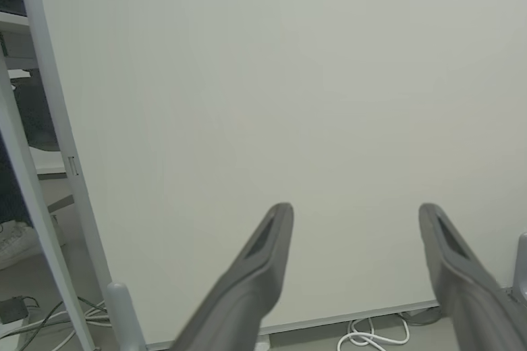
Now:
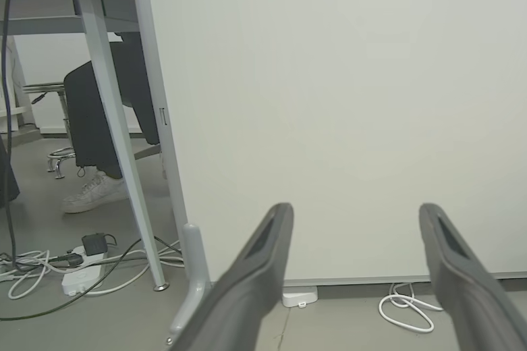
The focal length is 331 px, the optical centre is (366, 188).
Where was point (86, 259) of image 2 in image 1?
[1, 328]
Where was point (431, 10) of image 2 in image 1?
[362, 39]
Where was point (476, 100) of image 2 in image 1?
[416, 126]
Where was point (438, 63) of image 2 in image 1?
[374, 92]
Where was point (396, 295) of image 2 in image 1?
[355, 333]
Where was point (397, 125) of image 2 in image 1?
[339, 157]
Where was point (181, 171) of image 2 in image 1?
[100, 225]
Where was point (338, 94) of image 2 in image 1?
[272, 129]
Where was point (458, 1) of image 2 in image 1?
[389, 29]
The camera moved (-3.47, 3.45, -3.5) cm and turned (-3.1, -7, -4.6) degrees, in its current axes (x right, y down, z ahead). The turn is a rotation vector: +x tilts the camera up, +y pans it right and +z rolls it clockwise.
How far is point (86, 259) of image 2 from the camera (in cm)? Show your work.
In image 1: (1, 328)
Lens distortion: too large to triangulate
Depth by eye ≈ 101.9 cm
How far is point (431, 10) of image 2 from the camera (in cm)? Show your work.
In image 1: (362, 39)
Lens distortion: small
With the camera's turn undone = (362, 39) rotated by (3.1, 7, 4.6) degrees = (416, 17)
Shift in x = 416 - 431 = -15 px
Pixels from centre = 416 - 366 = 50 px
Depth = (focal length * move right - pixels from centre * move ahead) / shift = (331 * (-3.47) - 50 * (-3.5)) / (-15) = (-1148.57 - (-175)) / (-15) = -973.57 / (-15) = 64.9 cm
